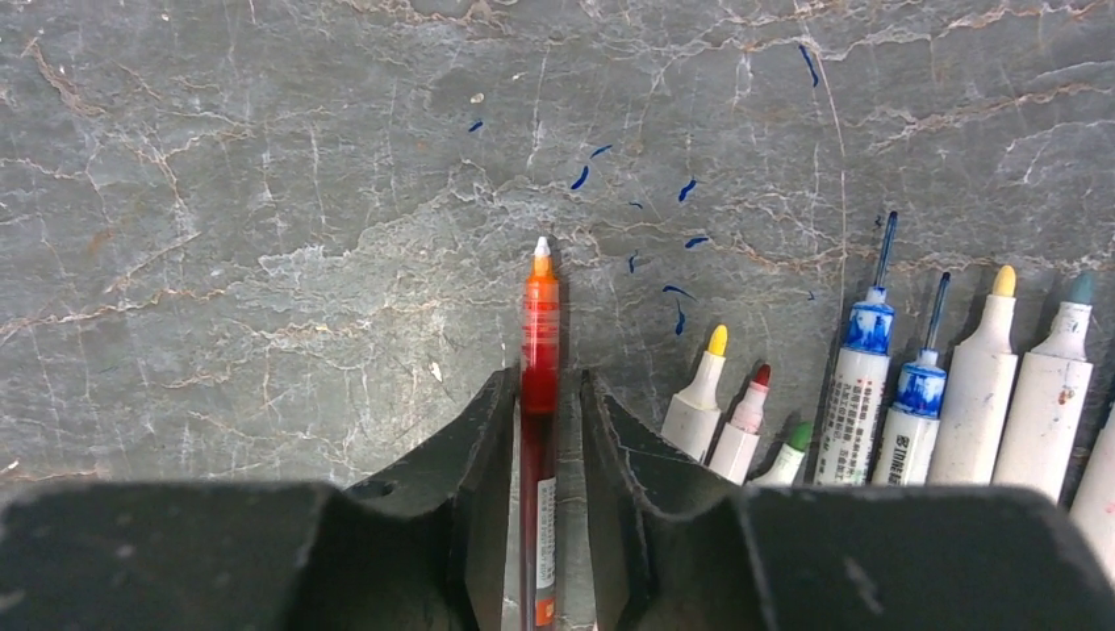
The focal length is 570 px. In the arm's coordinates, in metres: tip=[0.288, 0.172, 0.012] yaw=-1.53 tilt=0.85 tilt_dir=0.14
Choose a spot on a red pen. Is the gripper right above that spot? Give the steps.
Red pen: pixel (539, 301)
Going straight down, the gripper lands at: (548, 381)
Offset right in the picture: about -0.002 m
Offset up in the picture: about 0.021 m
Picture right, in the arm's axes = (cos(yaw), sin(yaw)) = (cos(-1.53), sin(-1.53)) = (0.041, -0.999)
Picture up, in the arm's axes = (-sin(yaw), cos(yaw)) = (0.999, 0.041)
Move = offset right * picture right + offset up * picture up = -0.002 * (0.041, -0.999) + 0.021 * (0.999, 0.041) = (0.021, 0.003) m
Goal = tip + move = (0.288, 0.172) + (0.021, 0.003) = (0.309, 0.175) m
Length of the move = sqrt(0.021^2 + 0.003^2) = 0.021 m
Lined up (within 0.02 m)? 0.021 >= 0.02, so no
